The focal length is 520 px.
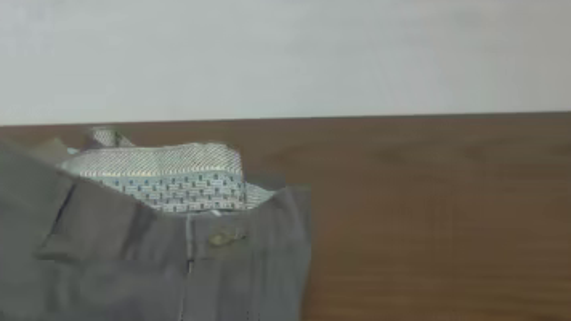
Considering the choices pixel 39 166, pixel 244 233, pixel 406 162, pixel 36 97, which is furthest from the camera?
pixel 36 97

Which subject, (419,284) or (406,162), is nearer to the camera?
(419,284)

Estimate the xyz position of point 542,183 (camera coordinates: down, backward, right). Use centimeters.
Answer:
(2.3, -51.0, 24.7)

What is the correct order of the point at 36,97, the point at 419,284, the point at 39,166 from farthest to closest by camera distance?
the point at 36,97 > the point at 419,284 > the point at 39,166

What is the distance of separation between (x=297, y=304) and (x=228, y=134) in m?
0.343

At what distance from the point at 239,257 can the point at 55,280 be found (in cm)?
11.4

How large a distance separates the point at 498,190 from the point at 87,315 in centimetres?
38.1

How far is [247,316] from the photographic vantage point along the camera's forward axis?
255 mm

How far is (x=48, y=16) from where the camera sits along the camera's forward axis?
1.828ft

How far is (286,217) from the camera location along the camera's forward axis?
313 millimetres

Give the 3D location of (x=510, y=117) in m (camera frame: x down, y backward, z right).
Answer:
(-0.051, -0.650, 0.274)

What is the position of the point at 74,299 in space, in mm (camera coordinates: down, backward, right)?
(80, -291, -122)

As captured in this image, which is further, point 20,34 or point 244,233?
point 20,34

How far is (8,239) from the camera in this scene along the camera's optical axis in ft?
1.033

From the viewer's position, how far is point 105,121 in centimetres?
61.8

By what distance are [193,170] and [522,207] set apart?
30.4 centimetres

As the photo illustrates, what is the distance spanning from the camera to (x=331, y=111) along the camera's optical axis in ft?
2.109

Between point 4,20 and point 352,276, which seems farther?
point 4,20

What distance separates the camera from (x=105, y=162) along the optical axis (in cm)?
34.7

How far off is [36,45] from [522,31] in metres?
0.552

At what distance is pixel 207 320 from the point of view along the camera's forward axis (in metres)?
0.243

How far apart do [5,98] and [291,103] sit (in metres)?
0.333

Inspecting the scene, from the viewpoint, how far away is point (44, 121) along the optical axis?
609 millimetres
